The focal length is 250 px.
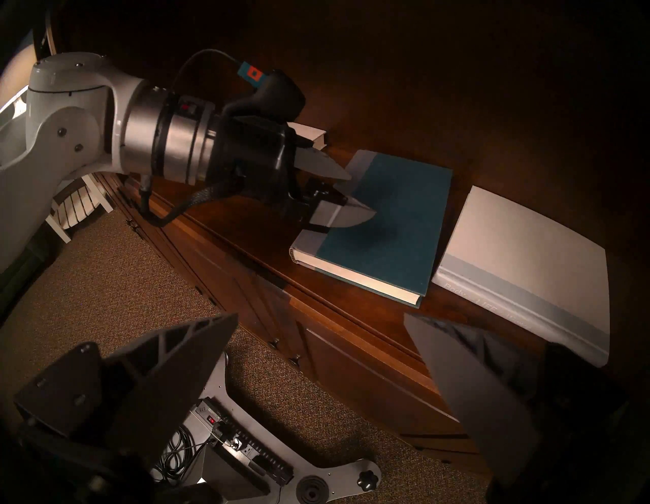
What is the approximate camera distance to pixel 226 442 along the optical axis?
685 millimetres

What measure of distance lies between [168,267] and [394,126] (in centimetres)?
133.9

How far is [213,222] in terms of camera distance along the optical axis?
1.221ft

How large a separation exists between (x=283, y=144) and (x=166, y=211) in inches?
12.03

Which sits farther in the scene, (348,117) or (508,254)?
(348,117)

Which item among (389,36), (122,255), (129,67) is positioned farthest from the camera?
(122,255)

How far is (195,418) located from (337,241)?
860 mm

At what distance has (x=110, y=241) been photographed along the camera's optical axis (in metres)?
1.426

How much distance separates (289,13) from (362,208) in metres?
0.368

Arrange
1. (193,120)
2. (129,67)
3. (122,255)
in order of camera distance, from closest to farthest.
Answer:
(193,120)
(129,67)
(122,255)

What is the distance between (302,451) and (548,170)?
1010mm

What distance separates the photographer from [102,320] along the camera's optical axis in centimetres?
110.2

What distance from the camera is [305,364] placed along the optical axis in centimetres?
59.2

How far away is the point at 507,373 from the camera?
61mm

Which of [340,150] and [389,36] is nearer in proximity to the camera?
[389,36]

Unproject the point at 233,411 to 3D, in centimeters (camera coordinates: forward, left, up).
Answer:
(78.1, 29.8, -55.3)

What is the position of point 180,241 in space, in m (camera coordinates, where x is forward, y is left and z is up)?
(0.469, 0.276, 0.018)

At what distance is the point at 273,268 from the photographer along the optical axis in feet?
1.038

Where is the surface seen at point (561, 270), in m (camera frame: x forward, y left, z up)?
(0.264, -0.307, -0.027)

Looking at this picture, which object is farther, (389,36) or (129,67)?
(129,67)

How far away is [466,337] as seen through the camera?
7.9cm

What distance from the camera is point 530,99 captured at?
0.796 feet

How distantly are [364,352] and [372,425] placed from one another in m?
0.756
